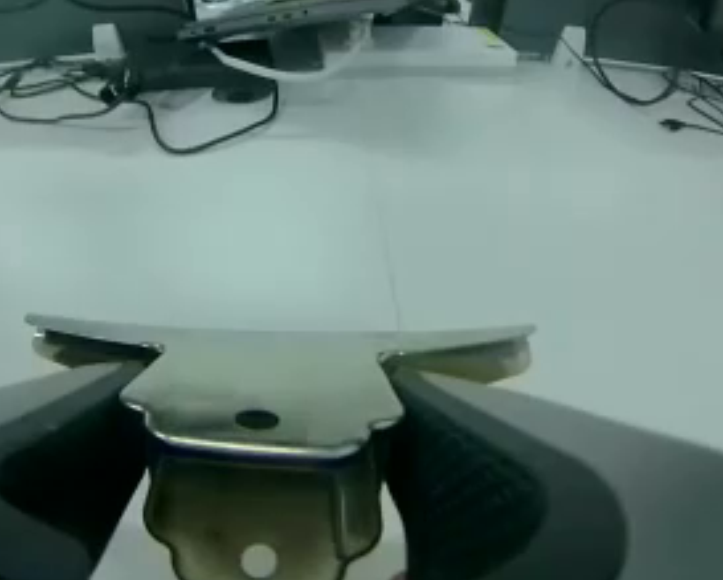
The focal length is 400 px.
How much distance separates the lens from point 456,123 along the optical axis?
0.359 meters

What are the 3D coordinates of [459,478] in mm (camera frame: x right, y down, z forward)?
(21, 40, 86)

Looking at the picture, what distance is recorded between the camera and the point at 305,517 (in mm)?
88

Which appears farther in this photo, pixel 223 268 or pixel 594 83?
pixel 594 83

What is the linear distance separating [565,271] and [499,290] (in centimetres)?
5.2

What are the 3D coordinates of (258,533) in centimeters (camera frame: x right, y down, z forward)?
(-2.1, 5.7, 8.9)

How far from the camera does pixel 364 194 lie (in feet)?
0.940

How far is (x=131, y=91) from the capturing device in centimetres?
27.8

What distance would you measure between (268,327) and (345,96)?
0.887ft

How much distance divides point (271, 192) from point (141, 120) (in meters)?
0.179

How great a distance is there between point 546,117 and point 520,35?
0.153m

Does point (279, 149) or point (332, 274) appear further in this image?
point (279, 149)

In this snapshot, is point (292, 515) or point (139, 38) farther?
point (139, 38)

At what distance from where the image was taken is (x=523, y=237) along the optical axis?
10.83 inches

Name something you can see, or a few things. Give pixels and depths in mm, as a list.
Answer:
- clip [255,395]: 100 mm

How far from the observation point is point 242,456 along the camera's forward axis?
80mm

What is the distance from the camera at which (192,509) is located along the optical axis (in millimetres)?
84

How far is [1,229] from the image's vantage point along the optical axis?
22.6 cm
